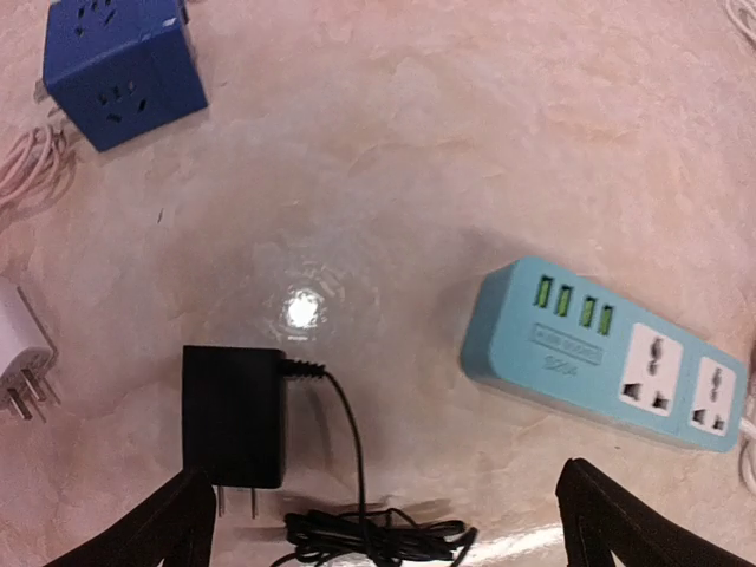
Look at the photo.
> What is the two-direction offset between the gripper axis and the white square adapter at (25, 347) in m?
0.139 m to the left; 0.012 m up
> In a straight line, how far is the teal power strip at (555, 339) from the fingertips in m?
Around 0.086 m
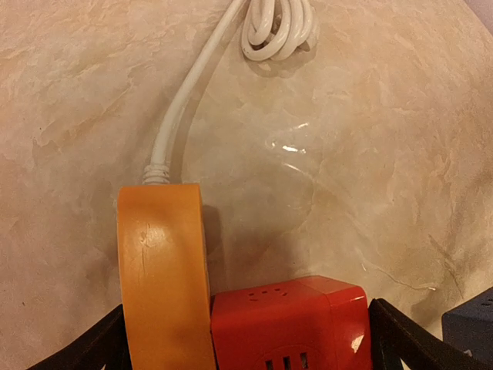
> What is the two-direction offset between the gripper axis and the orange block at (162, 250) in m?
0.030 m to the left; 0.028 m up
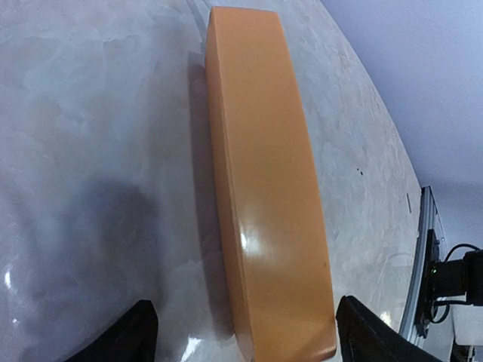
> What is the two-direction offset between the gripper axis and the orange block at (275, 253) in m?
0.009 m to the right; 0.032 m up
